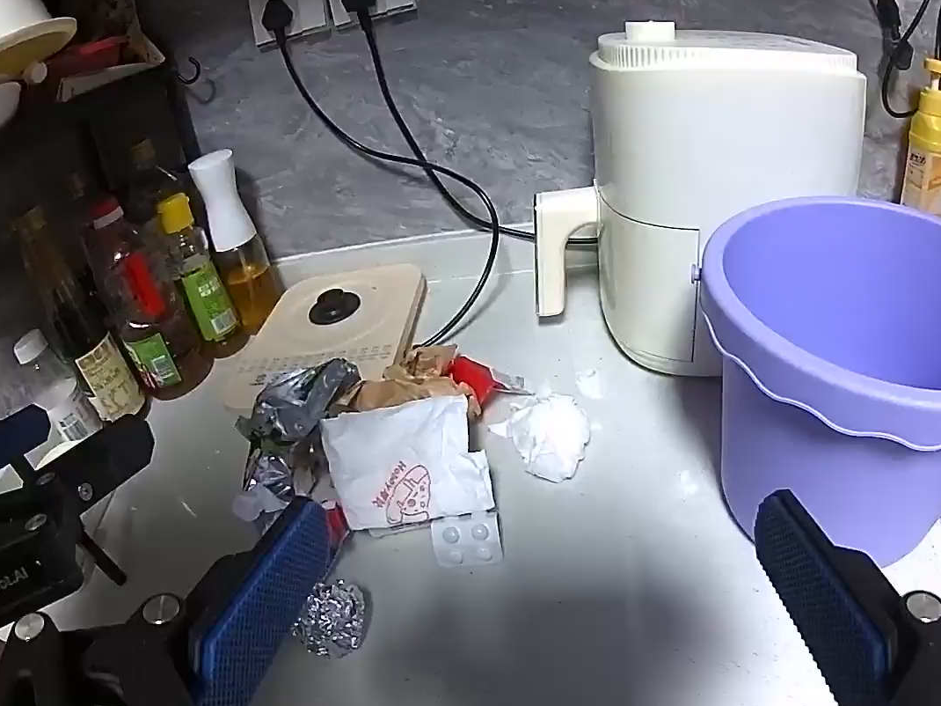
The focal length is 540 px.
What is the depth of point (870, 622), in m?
0.061
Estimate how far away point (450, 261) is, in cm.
59.9
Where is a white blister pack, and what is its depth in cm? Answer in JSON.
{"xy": [466, 541], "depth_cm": 31.0}
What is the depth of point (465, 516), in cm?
31.7
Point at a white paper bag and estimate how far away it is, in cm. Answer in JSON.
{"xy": [409, 474], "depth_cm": 32.3}
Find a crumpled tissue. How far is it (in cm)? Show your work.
Pixel: (551, 434)
Edge pixels: (520, 455), (575, 401)
Size in pixels = sqrt((575 - 520)^2 + (455 - 401)^2) = 77 px
Actual size ≈ 5.5 cm
Distance from the camera = focal length * actual size / size in pixels = 540 * 5.5 / 77 = 38.6 cm
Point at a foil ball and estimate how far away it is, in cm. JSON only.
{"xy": [331, 616], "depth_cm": 27.1}
